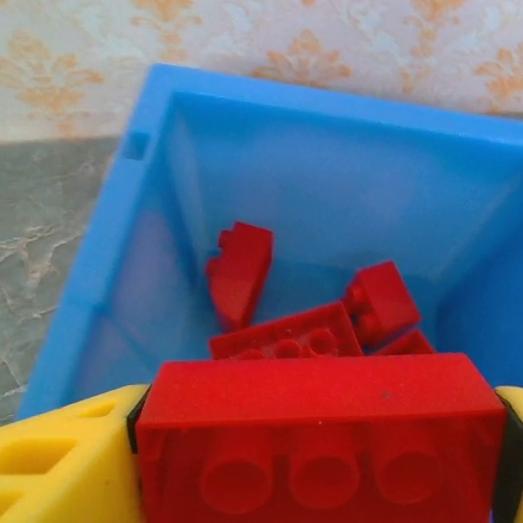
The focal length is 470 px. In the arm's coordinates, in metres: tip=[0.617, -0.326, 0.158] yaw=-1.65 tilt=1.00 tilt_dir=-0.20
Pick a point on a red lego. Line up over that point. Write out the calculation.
Red lego: at (348, 439)
Going straight down, the gripper lands at: (323, 411)
Gap right in the image ≈ 0.002 m
Gap up in the image ≈ -0.008 m
Image right, in the arm's axes = (cos(yaw), sin(yaw)) = (cos(-1.65), sin(-1.65)) = (-0.079, -0.997)
Image up, in the arm's axes = (-sin(yaw), cos(yaw)) = (0.997, -0.079)
Move = gap right * image right + gap up * image up = 0.002 * (-0.079, -0.997) + (-0.008) * (0.997, -0.079) = (-0.008, -0.001) m
New position = tip + move = (0.617, -0.326) + (-0.008, -0.001) = (0.609, -0.327) m
Distance to move = sqrt((-0.008)^2 + (-0.001)^2) = 0.008 m
Lined up to begin with (within 0.02 m)? 0.008 < 0.02, so yes
